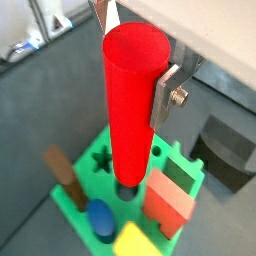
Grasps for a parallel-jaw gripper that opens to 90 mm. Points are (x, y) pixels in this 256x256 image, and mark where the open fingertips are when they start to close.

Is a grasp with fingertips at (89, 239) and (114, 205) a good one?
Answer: Yes

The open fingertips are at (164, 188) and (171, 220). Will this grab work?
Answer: No

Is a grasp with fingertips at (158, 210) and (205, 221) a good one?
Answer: No

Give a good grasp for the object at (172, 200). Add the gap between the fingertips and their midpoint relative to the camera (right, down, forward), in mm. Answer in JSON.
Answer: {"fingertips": [[141, 180], [192, 226]], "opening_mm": 87, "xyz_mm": [61, 82, 236]}

